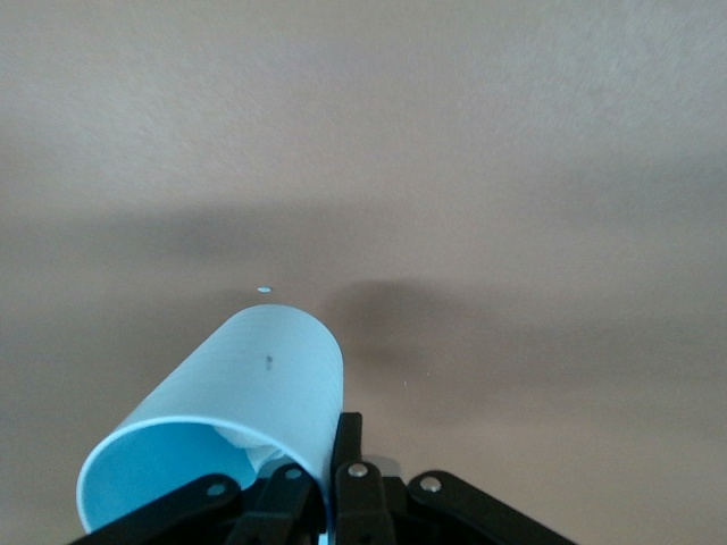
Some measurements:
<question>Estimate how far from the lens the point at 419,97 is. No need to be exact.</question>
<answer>The depth is 8 inches.</answer>
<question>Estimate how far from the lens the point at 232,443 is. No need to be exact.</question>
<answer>The depth is 7 inches.</answer>
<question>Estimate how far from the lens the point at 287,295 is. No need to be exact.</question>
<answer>The depth is 10 inches.</answer>
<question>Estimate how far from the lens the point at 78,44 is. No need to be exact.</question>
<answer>The depth is 9 inches.</answer>
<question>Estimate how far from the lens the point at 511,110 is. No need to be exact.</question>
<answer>The depth is 8 inches.</answer>
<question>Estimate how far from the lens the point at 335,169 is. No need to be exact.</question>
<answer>The depth is 9 inches.</answer>
